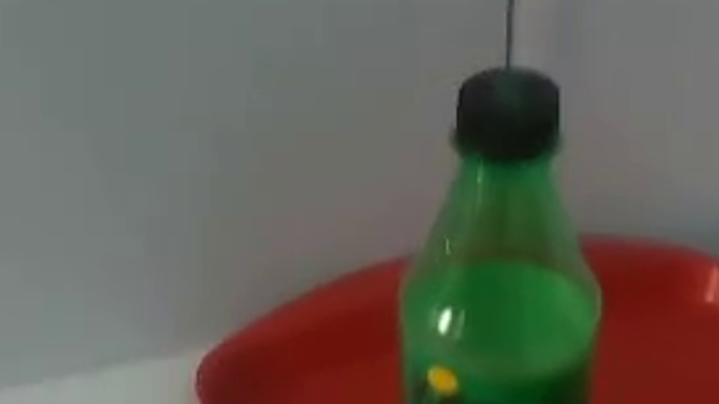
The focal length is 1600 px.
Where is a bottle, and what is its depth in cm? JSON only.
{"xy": [502, 292], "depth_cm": 48.1}
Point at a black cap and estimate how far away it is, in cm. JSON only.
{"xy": [507, 103], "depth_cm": 45.3}
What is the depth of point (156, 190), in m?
0.68
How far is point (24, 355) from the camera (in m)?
0.72
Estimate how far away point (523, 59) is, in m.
0.69
